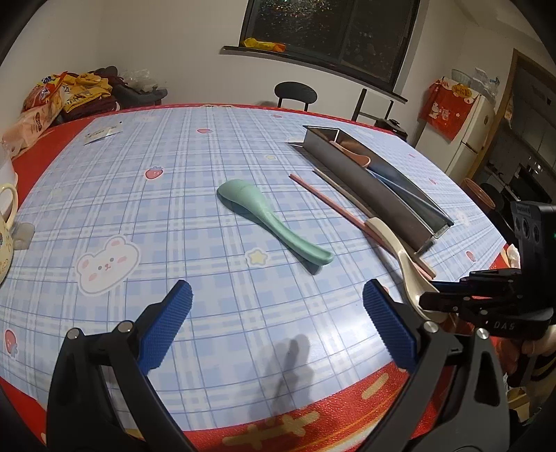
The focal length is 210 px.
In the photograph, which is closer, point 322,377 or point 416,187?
point 322,377

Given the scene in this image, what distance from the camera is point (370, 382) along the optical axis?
116 mm

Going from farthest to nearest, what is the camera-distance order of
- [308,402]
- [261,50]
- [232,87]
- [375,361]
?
[232,87], [261,50], [375,361], [308,402]

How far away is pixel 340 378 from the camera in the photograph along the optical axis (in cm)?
11.7

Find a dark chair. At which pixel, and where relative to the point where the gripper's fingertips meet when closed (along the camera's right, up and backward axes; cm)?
(295, 92), offset (10.1, 77.6, -92.1)

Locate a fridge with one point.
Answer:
(469, 139)

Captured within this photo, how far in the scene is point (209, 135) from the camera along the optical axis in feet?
1.139

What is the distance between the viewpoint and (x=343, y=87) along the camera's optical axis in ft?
4.171

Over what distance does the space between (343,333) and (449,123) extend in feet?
6.815

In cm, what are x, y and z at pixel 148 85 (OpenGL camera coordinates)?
(-60.4, 64.5, -70.6)

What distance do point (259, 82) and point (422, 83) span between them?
1.572m

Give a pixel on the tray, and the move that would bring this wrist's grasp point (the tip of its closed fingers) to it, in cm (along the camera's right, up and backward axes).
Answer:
[382, 195], offset (13.8, 7.2, -12.6)

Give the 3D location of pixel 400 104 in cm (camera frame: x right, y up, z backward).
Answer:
(111.6, 107.8, -149.3)

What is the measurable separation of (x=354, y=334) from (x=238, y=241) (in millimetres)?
128

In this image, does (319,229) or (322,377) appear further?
(319,229)

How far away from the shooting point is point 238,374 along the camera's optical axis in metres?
0.110

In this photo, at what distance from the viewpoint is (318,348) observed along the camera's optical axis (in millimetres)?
133

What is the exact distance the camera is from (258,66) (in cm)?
102.3

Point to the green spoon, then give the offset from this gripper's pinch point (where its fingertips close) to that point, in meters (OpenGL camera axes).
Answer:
[271, 223], offset (-0.006, 0.035, -0.078)

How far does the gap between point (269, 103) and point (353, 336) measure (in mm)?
1385

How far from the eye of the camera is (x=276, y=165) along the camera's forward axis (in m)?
0.306

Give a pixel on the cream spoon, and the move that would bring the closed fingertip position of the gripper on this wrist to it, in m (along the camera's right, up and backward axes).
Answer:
(400, 254), offset (0.130, 0.002, -0.069)
